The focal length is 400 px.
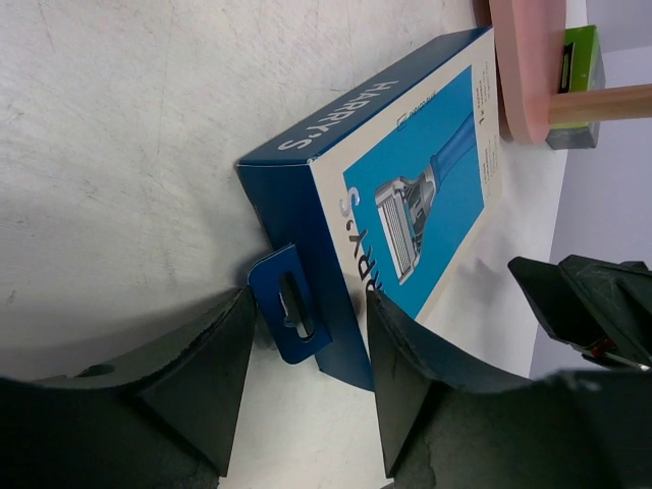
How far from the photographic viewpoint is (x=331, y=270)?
0.14 meters

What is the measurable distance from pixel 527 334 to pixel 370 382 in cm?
54.0

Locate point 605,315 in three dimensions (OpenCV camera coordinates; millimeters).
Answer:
(184, 43, 259)

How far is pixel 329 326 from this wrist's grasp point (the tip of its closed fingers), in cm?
1.9

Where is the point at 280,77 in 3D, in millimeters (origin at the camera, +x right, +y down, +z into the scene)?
(-16, -64, 149)

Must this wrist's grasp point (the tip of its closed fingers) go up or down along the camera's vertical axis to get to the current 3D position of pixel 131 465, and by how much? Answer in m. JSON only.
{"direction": "down", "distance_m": 0.017}

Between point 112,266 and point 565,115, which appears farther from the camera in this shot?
point 565,115

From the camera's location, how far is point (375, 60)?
19.7 centimetres

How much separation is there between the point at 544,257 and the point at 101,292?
685mm

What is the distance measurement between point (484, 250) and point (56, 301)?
0.36m

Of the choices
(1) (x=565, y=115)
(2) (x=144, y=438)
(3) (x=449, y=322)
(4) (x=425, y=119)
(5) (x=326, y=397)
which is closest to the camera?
(2) (x=144, y=438)

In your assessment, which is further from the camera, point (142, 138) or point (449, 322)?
point (449, 322)

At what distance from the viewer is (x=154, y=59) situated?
0.364 ft

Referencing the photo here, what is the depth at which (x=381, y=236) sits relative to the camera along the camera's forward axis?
158mm

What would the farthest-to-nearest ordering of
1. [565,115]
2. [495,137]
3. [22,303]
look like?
[565,115]
[495,137]
[22,303]

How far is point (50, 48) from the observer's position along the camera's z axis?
0.300 ft

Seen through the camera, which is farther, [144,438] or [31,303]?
[31,303]

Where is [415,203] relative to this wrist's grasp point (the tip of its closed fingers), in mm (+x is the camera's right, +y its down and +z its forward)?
(46, -38, 30)

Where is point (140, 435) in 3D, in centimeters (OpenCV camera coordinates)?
(-2.8, 2.9, 6.1)

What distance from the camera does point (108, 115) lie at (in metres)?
0.10

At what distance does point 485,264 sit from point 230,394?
1.084 ft

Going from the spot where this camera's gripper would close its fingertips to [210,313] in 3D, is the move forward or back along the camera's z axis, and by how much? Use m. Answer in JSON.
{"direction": "back", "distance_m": 0.036}

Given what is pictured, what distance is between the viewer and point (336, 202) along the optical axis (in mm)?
131

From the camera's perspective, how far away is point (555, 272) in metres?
0.34

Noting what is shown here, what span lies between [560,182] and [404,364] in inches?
28.56

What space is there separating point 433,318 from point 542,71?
253mm

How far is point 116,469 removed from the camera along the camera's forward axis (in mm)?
60
